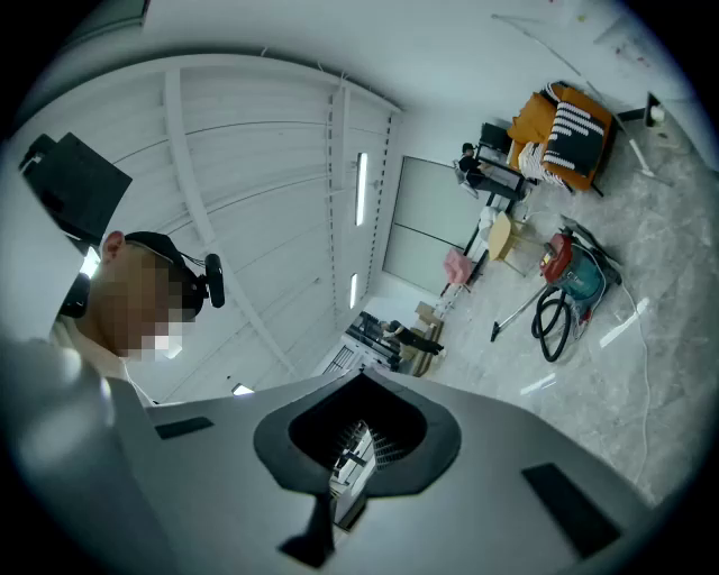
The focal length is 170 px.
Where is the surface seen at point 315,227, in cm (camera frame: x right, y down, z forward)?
(-72.1, -98.4, 259.8)

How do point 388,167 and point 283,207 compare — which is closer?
point 283,207

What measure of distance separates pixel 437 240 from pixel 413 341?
268.9cm

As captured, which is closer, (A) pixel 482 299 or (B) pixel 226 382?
(B) pixel 226 382

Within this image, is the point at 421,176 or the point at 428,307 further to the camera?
the point at 428,307

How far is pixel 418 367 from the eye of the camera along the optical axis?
448.0cm

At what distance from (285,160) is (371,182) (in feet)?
7.390

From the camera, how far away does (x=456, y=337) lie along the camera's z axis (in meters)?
3.186

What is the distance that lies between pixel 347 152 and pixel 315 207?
110.4cm

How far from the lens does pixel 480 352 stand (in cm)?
192.5

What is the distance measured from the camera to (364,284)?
587.3 cm

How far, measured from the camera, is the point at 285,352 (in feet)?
10.852

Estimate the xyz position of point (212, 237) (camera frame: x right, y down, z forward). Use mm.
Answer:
(-1301, -452, 1194)

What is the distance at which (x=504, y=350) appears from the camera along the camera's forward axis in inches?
54.46

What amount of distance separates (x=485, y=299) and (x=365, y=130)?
3.662m

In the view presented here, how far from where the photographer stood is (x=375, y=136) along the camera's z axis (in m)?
2.701

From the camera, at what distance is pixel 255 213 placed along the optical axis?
1.648 meters

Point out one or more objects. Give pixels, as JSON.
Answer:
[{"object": "vacuum cleaner", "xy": [576, 280]}]
